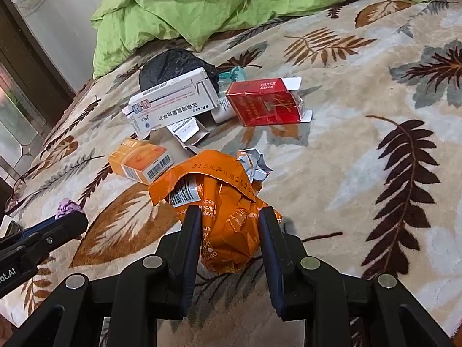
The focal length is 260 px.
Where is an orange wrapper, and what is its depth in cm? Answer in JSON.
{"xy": [228, 202], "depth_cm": 11.8}
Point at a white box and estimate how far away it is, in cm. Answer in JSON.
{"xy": [186, 95], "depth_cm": 30.6}
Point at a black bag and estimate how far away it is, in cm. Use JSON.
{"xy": [172, 63], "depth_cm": 32.7}
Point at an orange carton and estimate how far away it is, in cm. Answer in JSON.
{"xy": [137, 160], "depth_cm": 31.3}
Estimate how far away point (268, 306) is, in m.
0.155
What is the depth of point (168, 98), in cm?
30.9
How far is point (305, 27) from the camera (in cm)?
46.7
